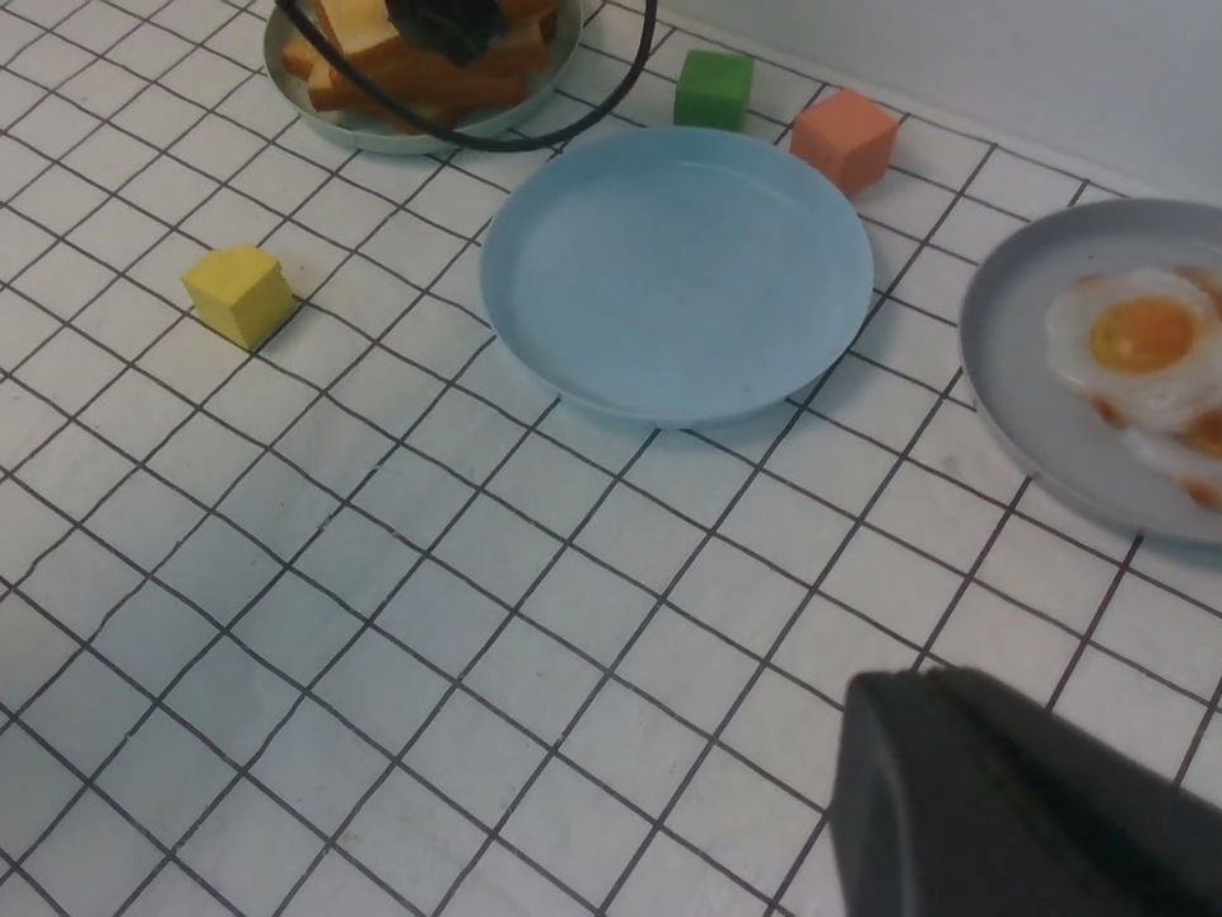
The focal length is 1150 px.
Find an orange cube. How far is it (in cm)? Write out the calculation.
Position in the image: (847, 129)
Opposite edges: (808, 109), (886, 168)
Size in pixels = √((886 - 808)² + (168 - 109)²) = 98 px
Actual size ≈ 5.0 cm
Depth = focal length · actual size / size in pixels = 1150 · 5.0 / 98 = 58.7 cm
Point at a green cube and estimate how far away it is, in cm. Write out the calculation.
Position in the image: (717, 74)
Opposite edges: (708, 126), (718, 53)
Size in pixels = √((718 - 708)² + (126 - 53)²) = 74 px
Actual size ≈ 3.8 cm
Depth = focal length · actual size / size in pixels = 1150 · 3.8 / 74 = 59.1 cm
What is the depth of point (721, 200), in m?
0.60
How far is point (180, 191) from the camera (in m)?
0.66
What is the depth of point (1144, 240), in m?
0.56
